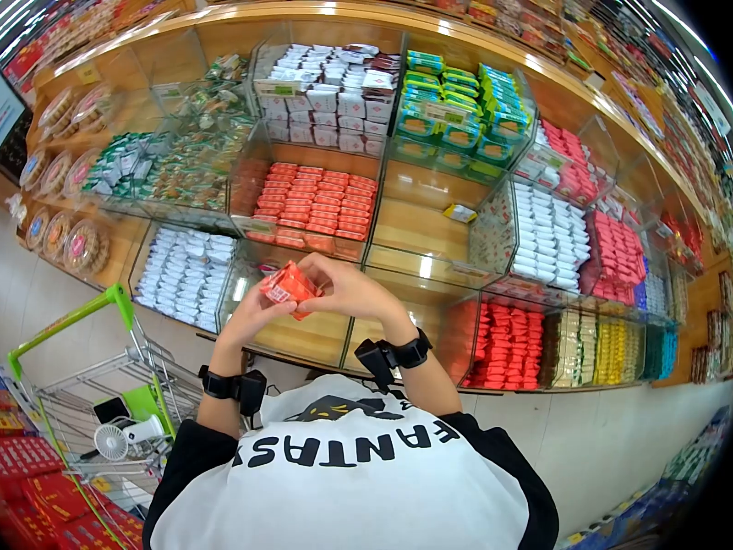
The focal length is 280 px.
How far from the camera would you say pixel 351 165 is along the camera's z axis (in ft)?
2.30

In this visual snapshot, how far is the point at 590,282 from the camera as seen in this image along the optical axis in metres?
0.55

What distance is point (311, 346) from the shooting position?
0.76 m

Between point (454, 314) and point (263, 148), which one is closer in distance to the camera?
point (263, 148)

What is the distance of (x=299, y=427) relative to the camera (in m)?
0.25

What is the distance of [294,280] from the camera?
1.161ft

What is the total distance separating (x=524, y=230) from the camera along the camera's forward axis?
548 mm

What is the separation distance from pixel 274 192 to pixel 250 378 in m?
0.47

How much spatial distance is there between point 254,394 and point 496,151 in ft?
2.16

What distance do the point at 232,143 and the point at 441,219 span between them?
0.59 m

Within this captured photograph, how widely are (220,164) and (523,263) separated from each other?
2.183ft

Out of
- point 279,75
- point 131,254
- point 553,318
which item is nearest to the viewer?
point 279,75

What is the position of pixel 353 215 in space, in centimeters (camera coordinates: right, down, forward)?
(-3.1, -14.1, 66.1)

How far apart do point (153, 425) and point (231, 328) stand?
1.570 feet

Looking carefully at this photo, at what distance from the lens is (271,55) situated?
1.643 feet

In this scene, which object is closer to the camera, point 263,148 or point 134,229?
point 263,148

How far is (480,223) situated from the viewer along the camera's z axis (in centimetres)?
70.5

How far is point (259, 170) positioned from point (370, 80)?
0.34 metres

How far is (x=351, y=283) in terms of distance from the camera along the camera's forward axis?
1.128ft

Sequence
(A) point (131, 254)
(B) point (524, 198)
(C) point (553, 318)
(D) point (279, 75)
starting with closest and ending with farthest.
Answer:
(D) point (279, 75) → (B) point (524, 198) → (C) point (553, 318) → (A) point (131, 254)

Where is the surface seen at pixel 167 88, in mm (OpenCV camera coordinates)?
(-454, -439, 424)

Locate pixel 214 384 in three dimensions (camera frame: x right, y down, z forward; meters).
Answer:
(-0.206, 0.156, 0.328)
